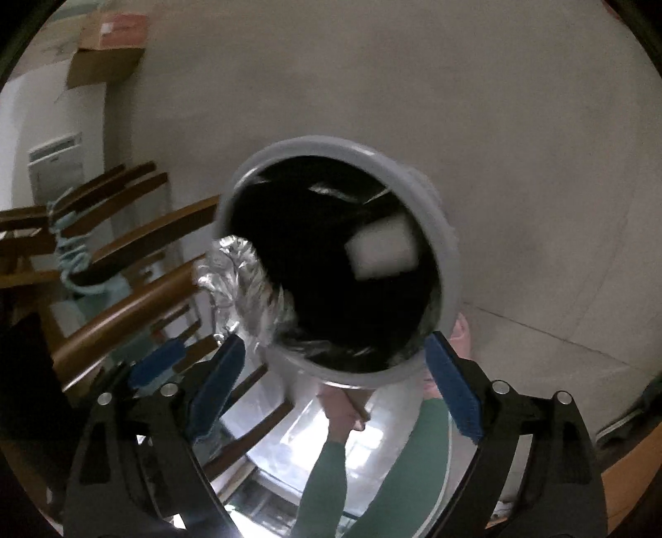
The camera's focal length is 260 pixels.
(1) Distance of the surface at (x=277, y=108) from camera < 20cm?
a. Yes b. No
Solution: b
